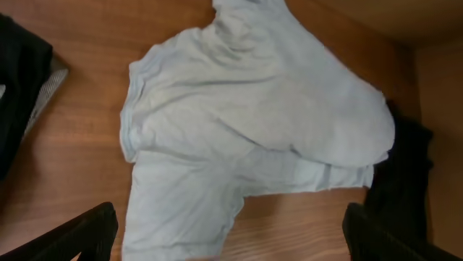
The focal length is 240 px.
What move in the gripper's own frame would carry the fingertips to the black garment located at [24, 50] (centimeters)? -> left 19.8 cm, then up 4.3 cm, then forward 16.3 cm
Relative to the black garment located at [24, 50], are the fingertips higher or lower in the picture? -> lower
